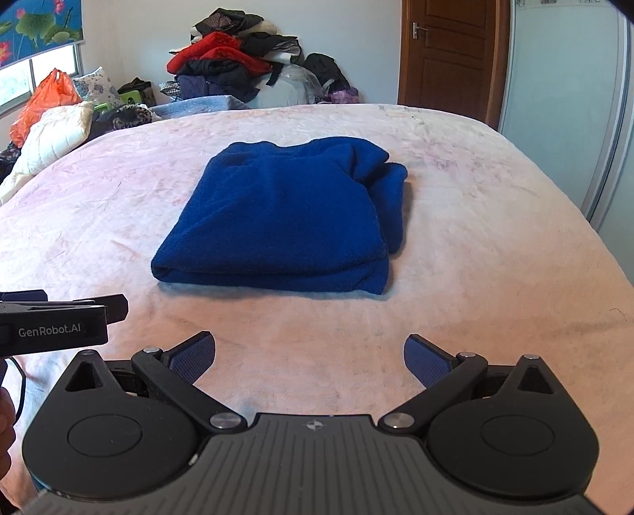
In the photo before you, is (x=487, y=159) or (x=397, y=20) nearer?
(x=487, y=159)

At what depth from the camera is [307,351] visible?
191mm

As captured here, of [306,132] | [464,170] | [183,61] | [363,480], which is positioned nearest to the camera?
[363,480]

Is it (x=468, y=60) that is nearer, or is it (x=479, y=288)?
(x=479, y=288)

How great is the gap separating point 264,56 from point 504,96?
1.499 metres

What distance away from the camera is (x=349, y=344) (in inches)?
7.65

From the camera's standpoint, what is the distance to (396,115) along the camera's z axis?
2.053 ft

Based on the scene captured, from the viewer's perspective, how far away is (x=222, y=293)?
231mm

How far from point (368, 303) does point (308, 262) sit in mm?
55

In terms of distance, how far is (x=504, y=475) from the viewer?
0.113 feet

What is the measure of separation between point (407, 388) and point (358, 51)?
2.481 meters

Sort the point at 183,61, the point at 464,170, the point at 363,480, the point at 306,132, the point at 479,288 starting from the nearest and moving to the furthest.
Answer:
the point at 363,480 → the point at 479,288 → the point at 464,170 → the point at 306,132 → the point at 183,61

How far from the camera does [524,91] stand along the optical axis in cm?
83.2

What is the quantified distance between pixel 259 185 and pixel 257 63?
73.03 inches

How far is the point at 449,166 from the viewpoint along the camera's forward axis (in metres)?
0.404

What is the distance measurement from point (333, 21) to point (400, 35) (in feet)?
1.763

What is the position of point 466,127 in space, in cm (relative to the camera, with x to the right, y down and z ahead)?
(36.2, -32.9, 58.5)

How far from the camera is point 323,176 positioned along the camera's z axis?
26.9 centimetres

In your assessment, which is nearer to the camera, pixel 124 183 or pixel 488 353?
pixel 488 353

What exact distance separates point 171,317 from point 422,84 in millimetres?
2493

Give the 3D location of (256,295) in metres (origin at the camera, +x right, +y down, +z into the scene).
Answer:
(-0.045, 0.024, 0.230)

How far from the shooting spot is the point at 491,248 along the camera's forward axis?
26.4cm

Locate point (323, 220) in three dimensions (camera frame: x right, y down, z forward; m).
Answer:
(0.007, -0.036, 0.237)
